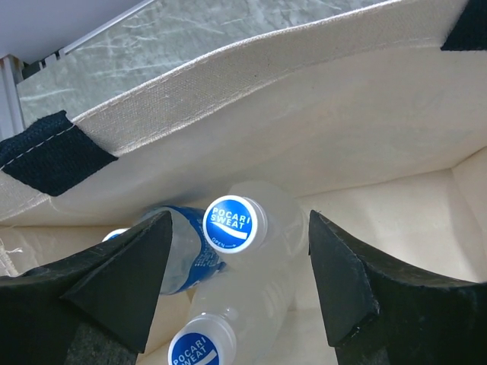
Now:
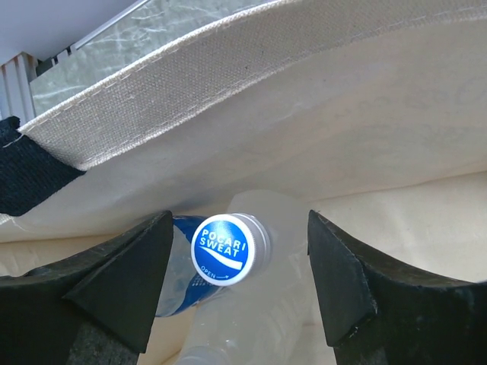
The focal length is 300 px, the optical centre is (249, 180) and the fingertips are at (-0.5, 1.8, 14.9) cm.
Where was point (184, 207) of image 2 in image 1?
[185, 199]
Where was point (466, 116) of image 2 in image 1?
[421, 119]
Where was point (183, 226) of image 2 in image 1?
[186, 213]
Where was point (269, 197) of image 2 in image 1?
[263, 186]
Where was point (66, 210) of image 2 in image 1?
[94, 193]
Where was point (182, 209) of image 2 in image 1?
[183, 200]
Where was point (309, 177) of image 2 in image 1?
[294, 172]
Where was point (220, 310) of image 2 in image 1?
[220, 285]
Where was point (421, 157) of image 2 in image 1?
[388, 155]
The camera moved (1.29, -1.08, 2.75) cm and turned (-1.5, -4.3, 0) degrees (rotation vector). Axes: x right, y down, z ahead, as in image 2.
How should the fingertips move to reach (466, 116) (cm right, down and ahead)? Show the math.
Same point in image 1: (421, 119)
Lens distortion: small
Corrected for the turn = (421, 119) rotated by (1.5, 4.3, 0) degrees = (453, 108)
Disparity in x = 453 − 466 = -13 px
Pixels from centre = 453 − 249 = 204 px
Depth = (focal length × move right − pixels from centre × move ahead) ÷ disparity = (300 × 1.29 − 204 × 2.75) ÷ (-13) = (387 − 561) ÷ (-13) = -174 ÷ (-13) = 13.4 cm
Right of the camera = (x − centre x) × depth ÷ focal length = (466 − 249) × 13.4 ÷ 300 = 9.7 cm
Down from the camera = (y − centre y) × depth ÷ focal length = (116 − 180) × 13.4 ÷ 300 = -2.9 cm
Offset = (right, down, depth) − fingertips = (9.7, -2.9, 13.4) − (-0.5, 1.8, 14.9) = (10.2, -4.7, -1.5) cm
Is that point where the fingertips would close? no
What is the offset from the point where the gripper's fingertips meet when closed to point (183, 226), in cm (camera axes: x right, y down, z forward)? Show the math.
Same point in image 1: (186, 213)
Lens distortion: small
Corrected for the turn = (186, 213) rotated by (1.5, 4.3, 0) degrees = (209, 205)
Disparity in x = 209 − 183 = 26 px
Pixels from centre = 209 − 249 = -40 px
Depth = (focal length × move right − pixels from centre × move ahead) ÷ disparity = (300 × 1.29 − (-40) × 2.75) ÷ 26 = (387 − (-110)) ÷ 26 = 497 ÷ 26 = 19.1 cm
Right of the camera = (x − centre x) × depth ÷ focal length = (183 − 249) × 19.1 ÷ 300 = -4.2 cm
Down from the camera = (y − centre y) × depth ÷ focal length = (226 − 180) × 19.1 ÷ 300 = 2.9 cm
Offset = (right, down, depth) − fingertips = (-4.2, 2.9, 19.1) − (-0.5, 1.8, 14.9) = (-3.7, 1.1, 4.2) cm
Is that point where the fingertips would close? no
